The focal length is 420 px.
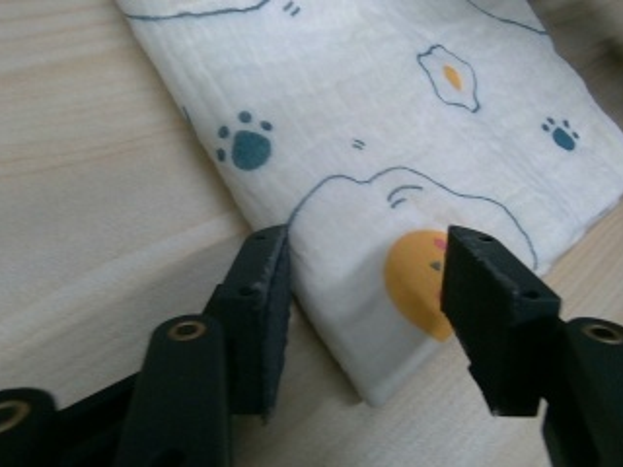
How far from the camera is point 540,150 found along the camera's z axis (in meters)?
0.148

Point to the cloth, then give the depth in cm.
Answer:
(405,125), 13.0 cm

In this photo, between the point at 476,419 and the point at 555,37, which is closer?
the point at 476,419

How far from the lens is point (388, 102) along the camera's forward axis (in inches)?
5.17

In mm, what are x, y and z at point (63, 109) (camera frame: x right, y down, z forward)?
(-66, -33, 116)

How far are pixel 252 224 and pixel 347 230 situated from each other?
2.5 centimetres

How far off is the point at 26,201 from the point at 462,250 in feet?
0.333

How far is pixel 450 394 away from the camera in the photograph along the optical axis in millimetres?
115

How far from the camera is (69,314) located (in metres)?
0.097

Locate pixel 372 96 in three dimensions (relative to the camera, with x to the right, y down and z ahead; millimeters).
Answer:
(19, -43, 130)

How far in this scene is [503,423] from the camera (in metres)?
0.116

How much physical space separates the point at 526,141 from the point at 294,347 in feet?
0.359

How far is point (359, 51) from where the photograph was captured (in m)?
0.136

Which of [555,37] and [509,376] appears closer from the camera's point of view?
[509,376]

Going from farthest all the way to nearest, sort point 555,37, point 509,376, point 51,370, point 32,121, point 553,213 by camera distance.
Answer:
point 555,37 > point 553,213 > point 32,121 > point 51,370 > point 509,376

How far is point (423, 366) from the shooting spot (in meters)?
0.116

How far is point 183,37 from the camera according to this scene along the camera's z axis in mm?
117

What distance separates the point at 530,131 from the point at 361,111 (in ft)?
0.227
